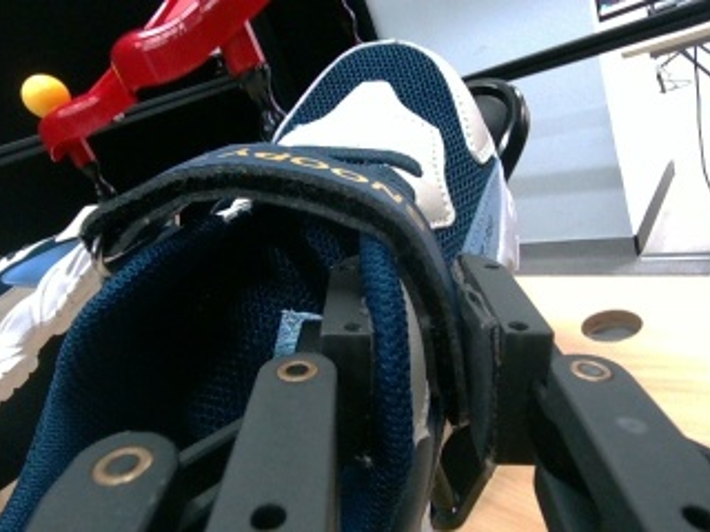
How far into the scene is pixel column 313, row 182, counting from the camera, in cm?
8.5 centimetres

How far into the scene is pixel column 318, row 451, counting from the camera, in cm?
5.5 centimetres

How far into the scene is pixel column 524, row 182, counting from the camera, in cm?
177.3 centimetres

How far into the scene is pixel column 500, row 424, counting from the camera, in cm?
7.6 centimetres

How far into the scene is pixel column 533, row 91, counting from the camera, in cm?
159.1 centimetres

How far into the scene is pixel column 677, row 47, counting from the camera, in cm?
109.9 centimetres

